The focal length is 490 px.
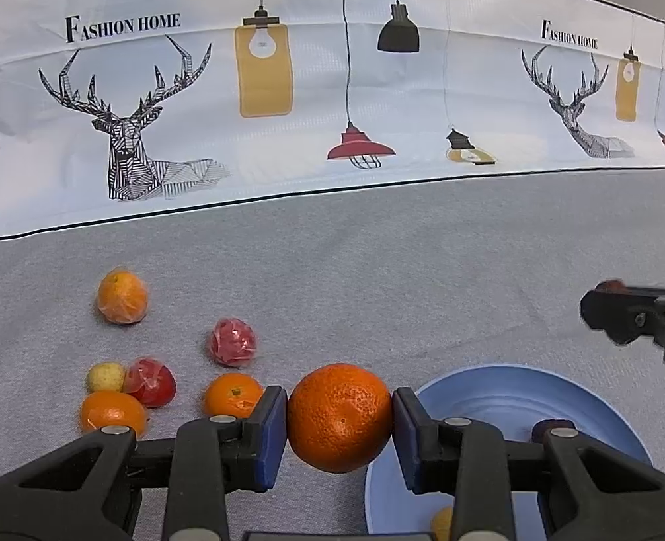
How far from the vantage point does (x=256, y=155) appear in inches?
20.20

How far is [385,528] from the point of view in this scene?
243 mm

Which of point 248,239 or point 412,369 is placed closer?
point 412,369

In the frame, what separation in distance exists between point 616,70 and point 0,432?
0.912m

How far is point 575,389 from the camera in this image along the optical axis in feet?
1.006

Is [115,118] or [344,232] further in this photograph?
[115,118]

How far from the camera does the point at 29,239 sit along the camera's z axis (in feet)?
1.287

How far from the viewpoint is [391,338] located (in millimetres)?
361

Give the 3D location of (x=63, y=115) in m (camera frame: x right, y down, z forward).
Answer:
(-0.295, -0.170, 0.465)

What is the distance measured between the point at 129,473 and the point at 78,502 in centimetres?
2.2

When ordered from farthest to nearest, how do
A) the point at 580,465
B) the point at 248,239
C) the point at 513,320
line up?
the point at 248,239 → the point at 513,320 → the point at 580,465

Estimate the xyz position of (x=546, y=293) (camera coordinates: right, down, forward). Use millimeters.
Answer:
(189, 20, 408)

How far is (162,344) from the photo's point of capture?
335mm

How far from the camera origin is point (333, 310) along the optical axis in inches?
14.79

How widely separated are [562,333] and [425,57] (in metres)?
0.378

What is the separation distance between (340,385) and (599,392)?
0.934 ft

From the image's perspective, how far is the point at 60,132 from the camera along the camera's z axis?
466 millimetres

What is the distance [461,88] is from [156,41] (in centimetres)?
38.1

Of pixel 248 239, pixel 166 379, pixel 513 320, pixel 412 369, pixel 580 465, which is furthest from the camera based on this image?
pixel 248 239

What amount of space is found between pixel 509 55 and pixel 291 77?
12.17 inches

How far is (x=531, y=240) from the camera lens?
46.2cm

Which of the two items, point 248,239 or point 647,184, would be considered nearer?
point 248,239

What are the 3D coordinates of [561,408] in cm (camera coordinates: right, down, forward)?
(15.9, 9.6, 30.9)
